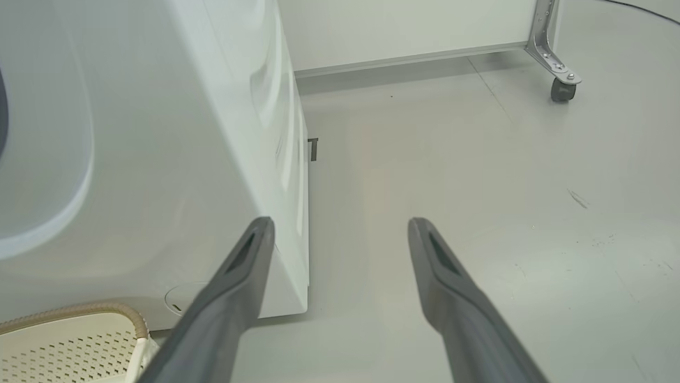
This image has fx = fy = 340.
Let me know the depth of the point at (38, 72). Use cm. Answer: 20.6 cm.
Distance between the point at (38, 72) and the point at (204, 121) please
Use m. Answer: 0.109 m.
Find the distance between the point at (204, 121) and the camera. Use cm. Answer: 22.4 cm.
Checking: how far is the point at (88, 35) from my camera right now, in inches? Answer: 7.1 in.
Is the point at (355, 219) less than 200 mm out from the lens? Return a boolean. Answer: False
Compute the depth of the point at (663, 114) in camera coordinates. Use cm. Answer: 68.8 cm.
